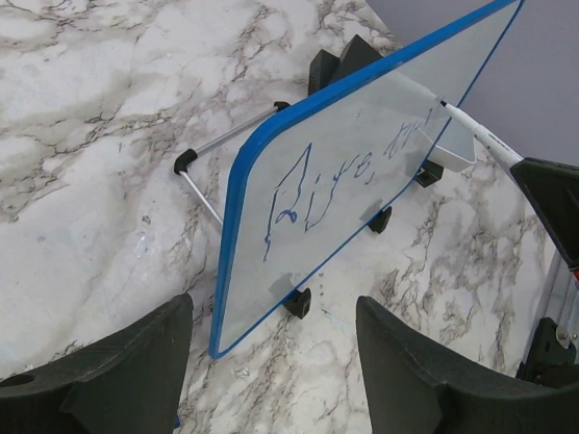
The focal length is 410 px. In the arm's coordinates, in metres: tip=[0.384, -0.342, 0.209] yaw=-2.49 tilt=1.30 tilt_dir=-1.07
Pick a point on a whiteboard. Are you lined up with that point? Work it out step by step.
Whiteboard: at (328, 162)
Where the gripper would land if lowered straight down: (164, 363)
Error right in the picture ≈ 0.039 m
Error up in the picture ≈ 0.084 m
Picture right, in the arm's axes = (cos(yaw), sin(yaw)) = (cos(-2.49), sin(-2.49)) = (-0.795, -0.606)
Picture up, in the arm's axes = (-sin(yaw), cos(yaw)) = (0.606, -0.795)
Move = error right · picture right + error up · picture up = 0.039 · (-0.795, -0.606) + 0.084 · (0.606, -0.795) = (0.020, -0.090) m
Goal = tip + move = (0.384, -0.342) + (0.020, -0.090) = (0.404, -0.432) m
Length of the move = √(0.020² + (-0.090)²) = 0.092 m
Lined up (within 0.02 m)? 0.092 ≥ 0.02, so no
